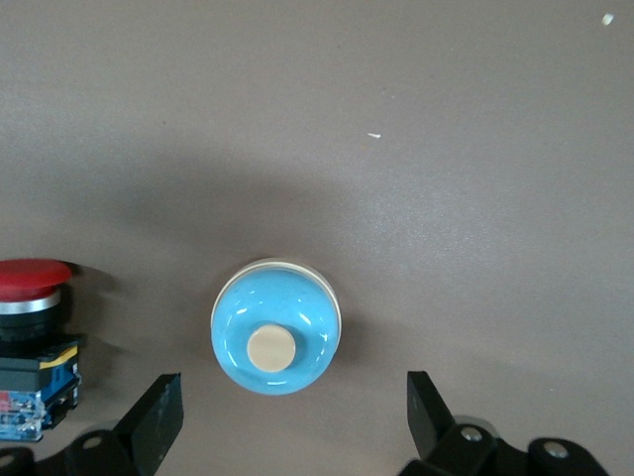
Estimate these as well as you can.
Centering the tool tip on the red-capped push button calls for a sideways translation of 12 centimeters left.
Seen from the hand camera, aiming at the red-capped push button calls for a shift up.
